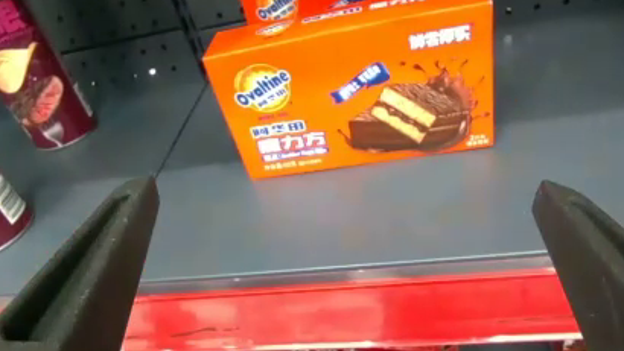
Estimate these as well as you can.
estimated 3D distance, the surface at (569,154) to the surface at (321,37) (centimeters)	17.5
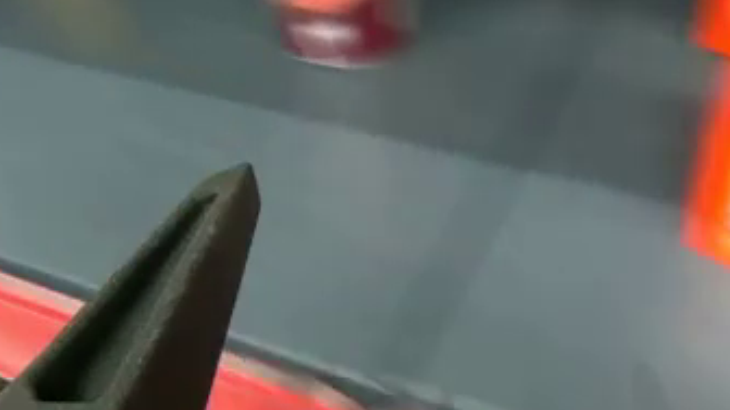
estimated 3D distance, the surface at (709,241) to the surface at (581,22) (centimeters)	18.7
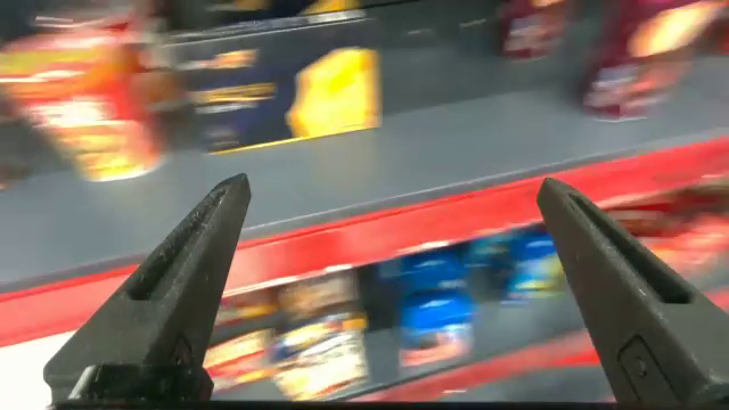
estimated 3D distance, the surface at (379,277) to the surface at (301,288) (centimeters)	17.8
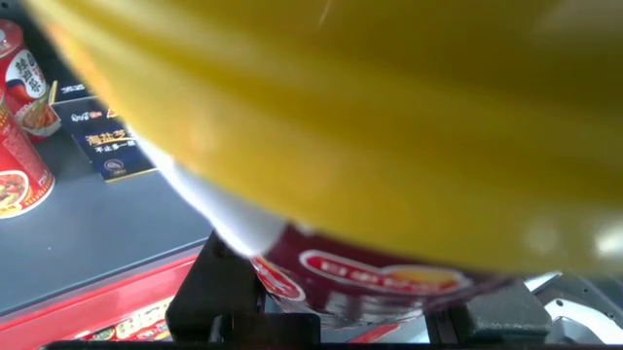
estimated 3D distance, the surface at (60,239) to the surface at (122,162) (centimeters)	8.9
